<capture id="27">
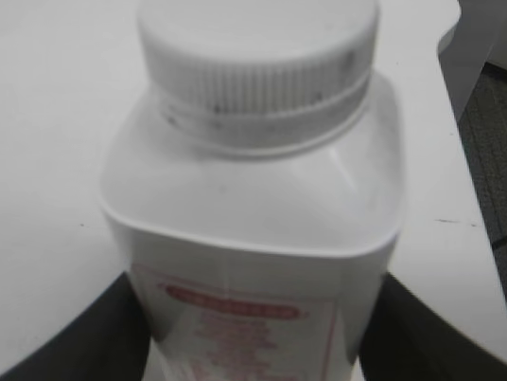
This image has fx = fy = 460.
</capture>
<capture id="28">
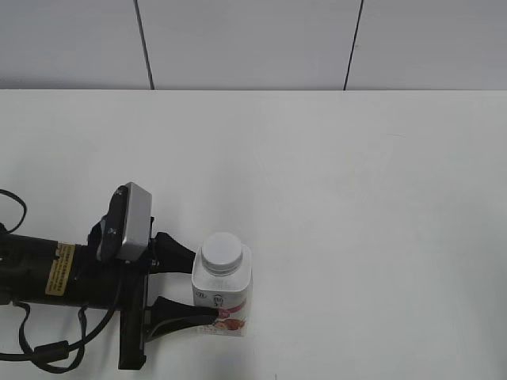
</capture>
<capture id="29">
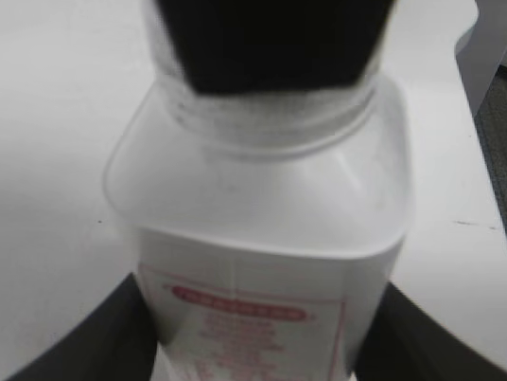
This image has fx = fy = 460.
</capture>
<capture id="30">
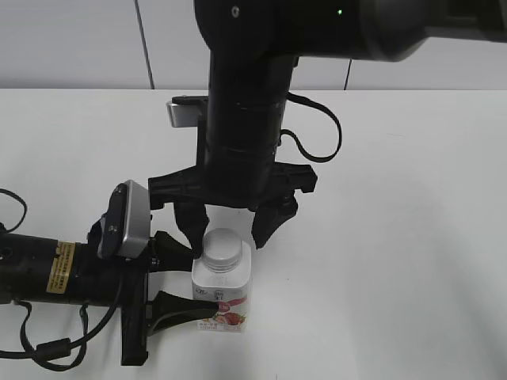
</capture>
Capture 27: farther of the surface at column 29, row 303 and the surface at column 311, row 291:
The surface at column 29, row 303.
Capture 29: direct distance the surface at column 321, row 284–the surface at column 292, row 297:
0.6cm.
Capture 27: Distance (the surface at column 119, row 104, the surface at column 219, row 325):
16.4cm.
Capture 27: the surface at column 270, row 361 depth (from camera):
10.0cm.
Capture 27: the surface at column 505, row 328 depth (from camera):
16.1cm.
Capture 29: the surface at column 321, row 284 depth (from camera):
7.9cm.
